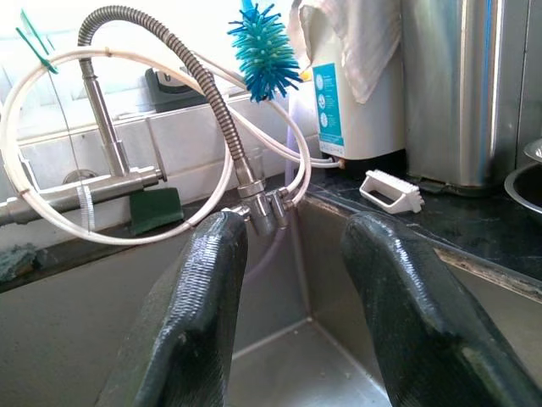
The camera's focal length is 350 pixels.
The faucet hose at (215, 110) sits 30.5 cm from the camera.
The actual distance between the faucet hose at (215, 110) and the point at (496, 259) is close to 25.6 cm.
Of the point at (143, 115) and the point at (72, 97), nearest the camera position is the point at (72, 97).
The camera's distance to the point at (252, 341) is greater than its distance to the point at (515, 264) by 26.9 cm.
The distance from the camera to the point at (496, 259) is 23.8 cm.
